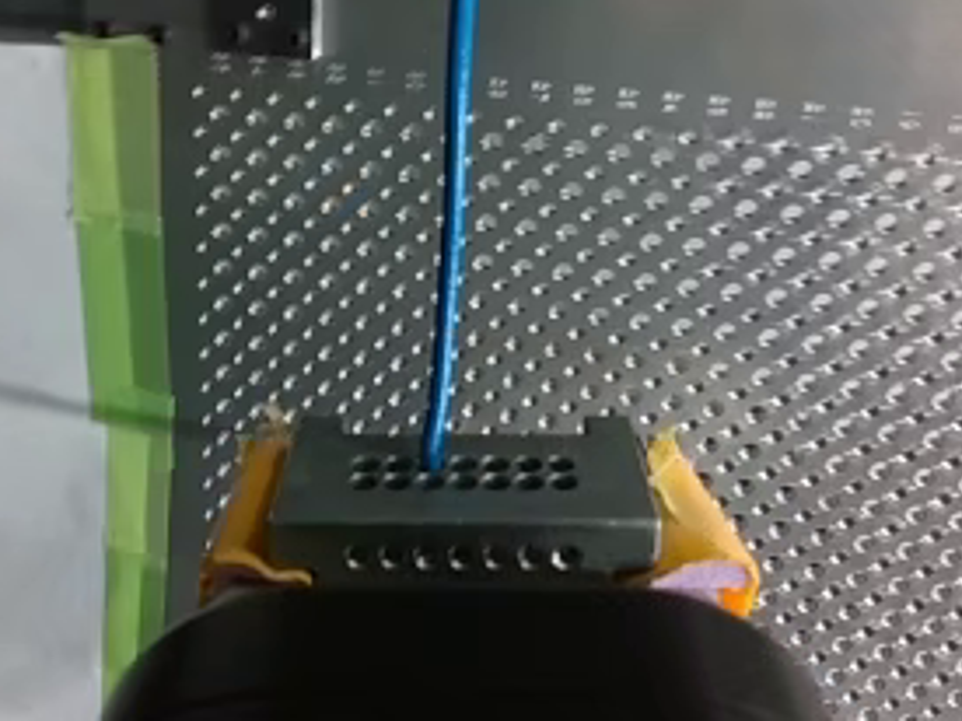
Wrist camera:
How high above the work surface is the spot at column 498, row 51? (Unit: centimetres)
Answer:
roughly 0.0cm
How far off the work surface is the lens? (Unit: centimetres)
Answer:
roughly 49.1cm
